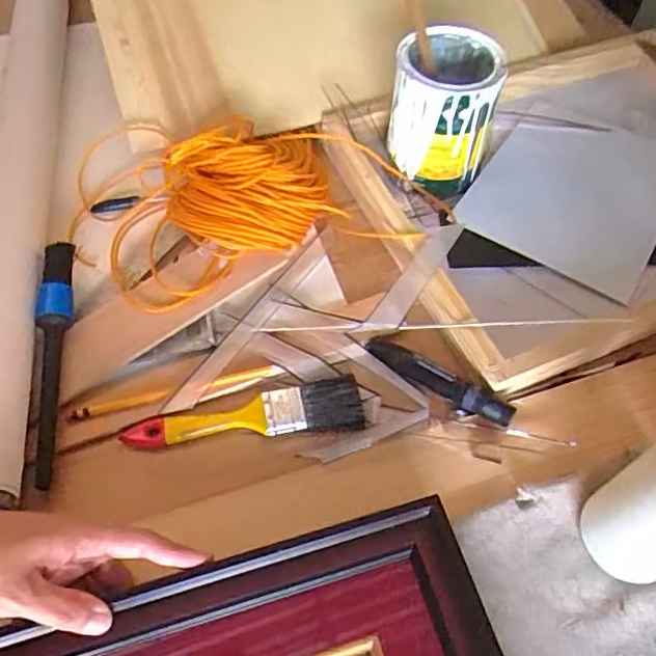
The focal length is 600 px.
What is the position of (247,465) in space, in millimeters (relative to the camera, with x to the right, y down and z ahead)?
(-65, 111, 487)

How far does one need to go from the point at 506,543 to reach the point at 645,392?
18.8 centimetres

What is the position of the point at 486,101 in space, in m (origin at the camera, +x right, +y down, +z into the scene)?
(0.148, -0.213, 0.564)

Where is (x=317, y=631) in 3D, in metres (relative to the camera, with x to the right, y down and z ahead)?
(-0.008, 0.227, 0.451)

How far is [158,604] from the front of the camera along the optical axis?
1.299ft

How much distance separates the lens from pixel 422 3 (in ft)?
2.269

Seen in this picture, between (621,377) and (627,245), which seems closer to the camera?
(621,377)

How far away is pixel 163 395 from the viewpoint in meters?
0.509

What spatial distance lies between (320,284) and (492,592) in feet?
0.994

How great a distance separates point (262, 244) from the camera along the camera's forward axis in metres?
0.554

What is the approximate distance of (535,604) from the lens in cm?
42.2

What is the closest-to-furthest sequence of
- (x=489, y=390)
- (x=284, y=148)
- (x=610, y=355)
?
(x=489, y=390) → (x=610, y=355) → (x=284, y=148)

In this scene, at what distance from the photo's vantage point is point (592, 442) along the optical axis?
49.5 centimetres

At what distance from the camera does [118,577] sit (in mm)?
415

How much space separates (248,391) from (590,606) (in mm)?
305

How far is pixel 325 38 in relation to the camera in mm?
957

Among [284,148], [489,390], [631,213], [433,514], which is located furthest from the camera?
[631,213]

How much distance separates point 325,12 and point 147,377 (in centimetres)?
61.8

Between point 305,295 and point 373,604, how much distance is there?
27.3 cm

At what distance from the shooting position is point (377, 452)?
1.590 ft

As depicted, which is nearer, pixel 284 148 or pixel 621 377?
pixel 621 377

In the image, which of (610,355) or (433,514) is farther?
(610,355)

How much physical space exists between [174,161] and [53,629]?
42.4cm
